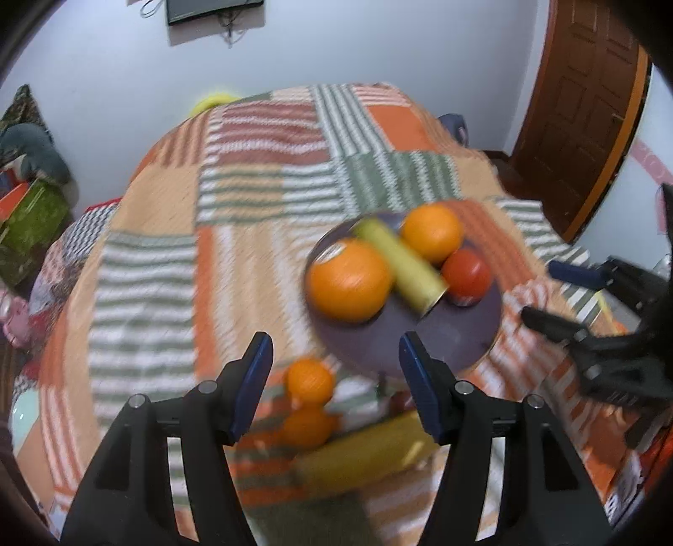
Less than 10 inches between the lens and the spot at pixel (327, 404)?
yep
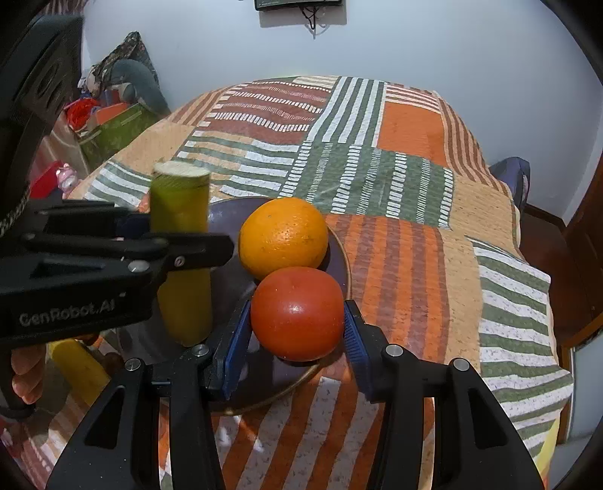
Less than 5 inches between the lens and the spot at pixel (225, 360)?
yep
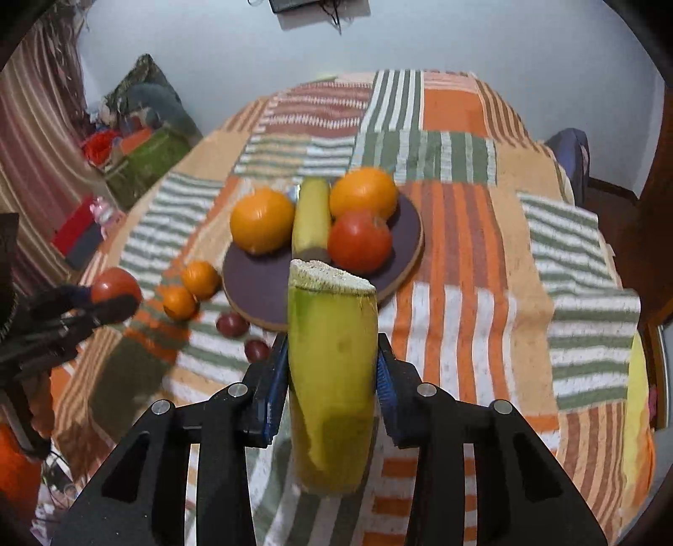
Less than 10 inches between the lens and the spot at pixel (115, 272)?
yep
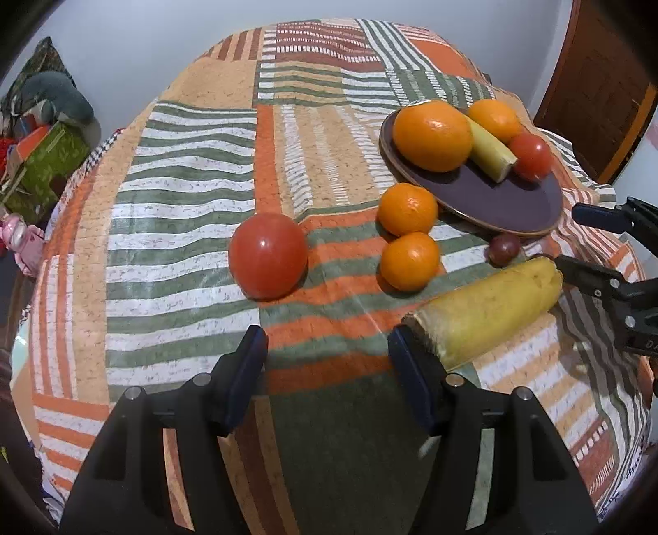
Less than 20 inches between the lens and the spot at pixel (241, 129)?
yep
